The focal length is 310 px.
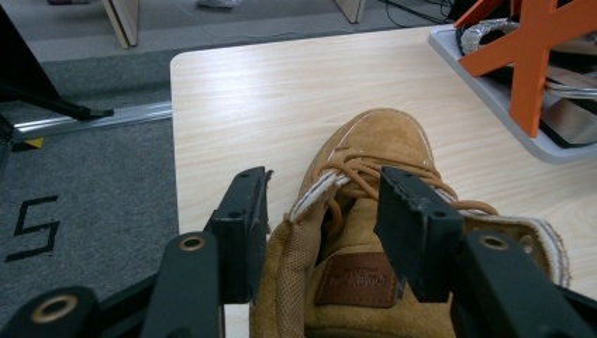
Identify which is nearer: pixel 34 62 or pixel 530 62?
pixel 530 62

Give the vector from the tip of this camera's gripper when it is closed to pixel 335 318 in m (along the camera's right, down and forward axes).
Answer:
(0.006, 0.057, 0.017)

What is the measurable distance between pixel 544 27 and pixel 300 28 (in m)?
1.528

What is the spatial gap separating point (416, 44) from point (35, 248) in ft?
3.774

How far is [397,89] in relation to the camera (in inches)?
15.21

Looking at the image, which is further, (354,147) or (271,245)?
(354,147)

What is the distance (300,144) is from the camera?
1.057ft

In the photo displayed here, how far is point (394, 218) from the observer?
87 millimetres

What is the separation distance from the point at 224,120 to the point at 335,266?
23.6 cm

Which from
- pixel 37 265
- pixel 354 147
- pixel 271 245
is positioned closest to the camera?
pixel 271 245

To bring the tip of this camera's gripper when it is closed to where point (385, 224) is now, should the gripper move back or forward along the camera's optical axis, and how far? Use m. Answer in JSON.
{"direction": "back", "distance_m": 0.019}

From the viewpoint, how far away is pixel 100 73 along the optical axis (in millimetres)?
1378

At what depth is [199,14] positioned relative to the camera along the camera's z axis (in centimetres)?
171.8

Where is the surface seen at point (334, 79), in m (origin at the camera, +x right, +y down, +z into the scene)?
(0.046, -0.115, 0.391)

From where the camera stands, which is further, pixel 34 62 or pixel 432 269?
pixel 34 62

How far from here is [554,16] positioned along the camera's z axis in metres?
0.288

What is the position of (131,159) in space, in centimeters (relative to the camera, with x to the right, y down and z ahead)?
(-61.0, -3.5, 111.2)

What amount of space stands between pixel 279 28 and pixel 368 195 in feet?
5.526

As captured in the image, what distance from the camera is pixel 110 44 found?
1.516 meters

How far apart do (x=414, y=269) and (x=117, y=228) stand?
1080 millimetres

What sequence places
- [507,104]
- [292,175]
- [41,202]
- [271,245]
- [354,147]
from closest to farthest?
[271,245] → [354,147] → [292,175] → [507,104] → [41,202]

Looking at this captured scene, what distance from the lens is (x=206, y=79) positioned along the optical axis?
1.238 ft

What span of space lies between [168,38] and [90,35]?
15.54 inches

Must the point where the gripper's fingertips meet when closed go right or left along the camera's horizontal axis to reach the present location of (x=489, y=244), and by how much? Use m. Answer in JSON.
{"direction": "right", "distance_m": 0.032}

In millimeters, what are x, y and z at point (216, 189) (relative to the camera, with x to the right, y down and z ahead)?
(-77, 19, 284)

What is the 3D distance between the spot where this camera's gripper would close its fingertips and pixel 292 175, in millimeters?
186

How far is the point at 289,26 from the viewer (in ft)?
5.527
